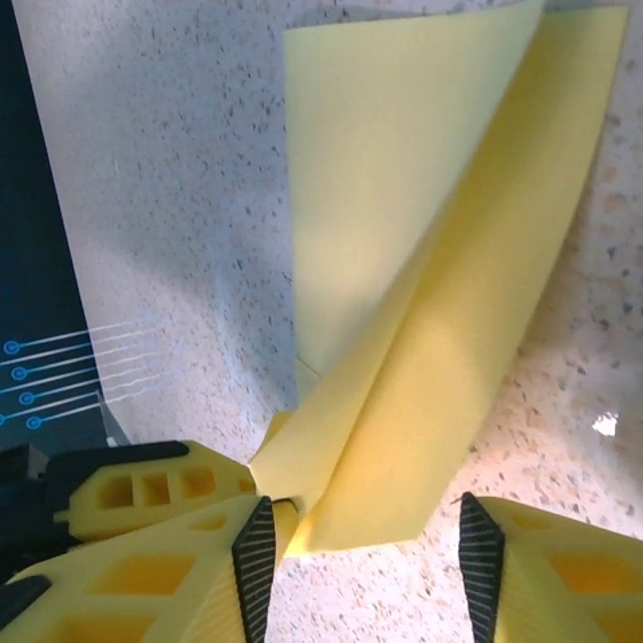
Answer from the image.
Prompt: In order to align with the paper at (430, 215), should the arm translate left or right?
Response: right

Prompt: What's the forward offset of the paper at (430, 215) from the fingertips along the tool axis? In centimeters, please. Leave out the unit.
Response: 4.9

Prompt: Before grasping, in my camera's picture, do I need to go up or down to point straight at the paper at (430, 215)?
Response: up

